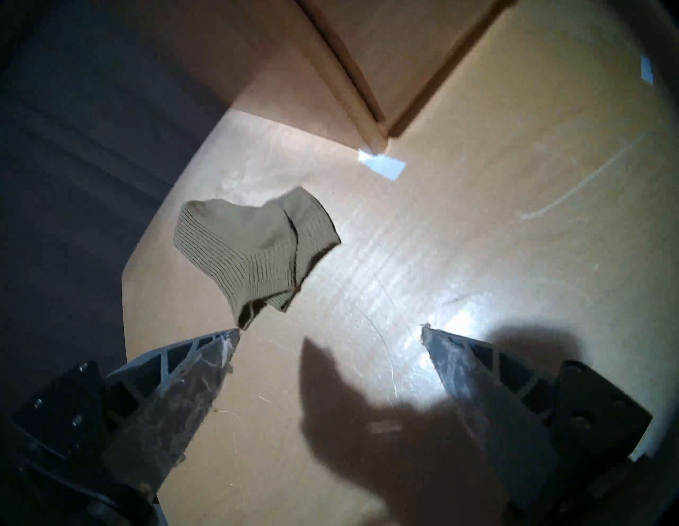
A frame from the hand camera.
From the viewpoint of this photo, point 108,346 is 923 mm away.
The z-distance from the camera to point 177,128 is 769 mm.
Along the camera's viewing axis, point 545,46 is 132 mm out.
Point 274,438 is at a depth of 150 mm.
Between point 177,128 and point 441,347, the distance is 997 mm.
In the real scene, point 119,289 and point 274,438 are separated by 1069 mm, point to point.
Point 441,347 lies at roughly 93 mm from the camera.
